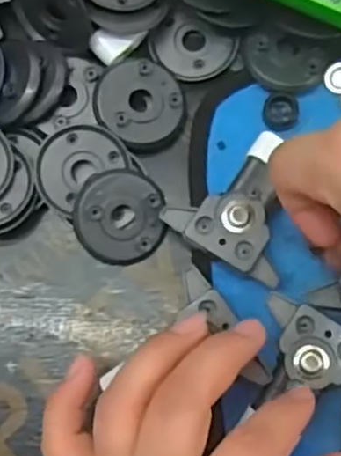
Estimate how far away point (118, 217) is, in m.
0.303
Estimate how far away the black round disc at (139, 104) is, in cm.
31.7
